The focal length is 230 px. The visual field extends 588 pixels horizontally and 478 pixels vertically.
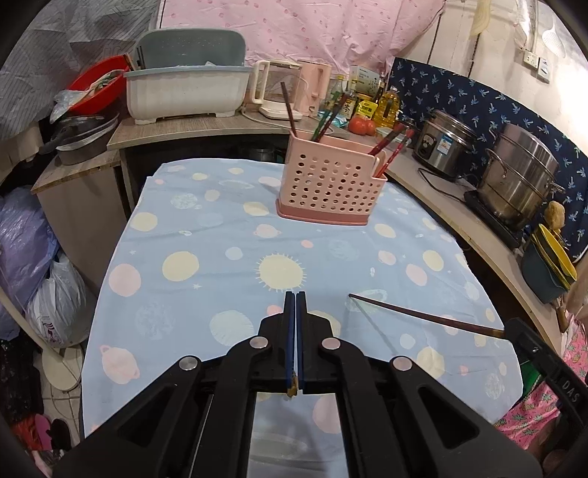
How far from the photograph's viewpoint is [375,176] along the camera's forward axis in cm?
40.5

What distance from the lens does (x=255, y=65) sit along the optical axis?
61.2cm

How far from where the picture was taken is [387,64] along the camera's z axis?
1.010 meters

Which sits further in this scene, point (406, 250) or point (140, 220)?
point (406, 250)

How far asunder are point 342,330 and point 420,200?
55.8cm

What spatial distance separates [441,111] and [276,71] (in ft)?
2.365

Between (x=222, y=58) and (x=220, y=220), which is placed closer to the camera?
(x=220, y=220)

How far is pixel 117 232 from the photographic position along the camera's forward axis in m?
0.617

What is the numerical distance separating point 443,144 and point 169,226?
95.6 cm

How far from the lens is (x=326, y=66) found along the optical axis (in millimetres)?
694

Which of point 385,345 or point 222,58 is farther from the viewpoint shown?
point 222,58

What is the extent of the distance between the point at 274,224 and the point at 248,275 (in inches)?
4.75

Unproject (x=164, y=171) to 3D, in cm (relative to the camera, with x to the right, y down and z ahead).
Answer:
(-30.1, -15.6, 45.4)

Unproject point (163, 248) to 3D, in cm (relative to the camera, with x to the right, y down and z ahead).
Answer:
(-18.7, 1.4, 29.2)

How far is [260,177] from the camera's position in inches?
19.74

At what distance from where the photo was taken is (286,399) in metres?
0.187

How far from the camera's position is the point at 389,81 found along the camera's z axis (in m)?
1.092
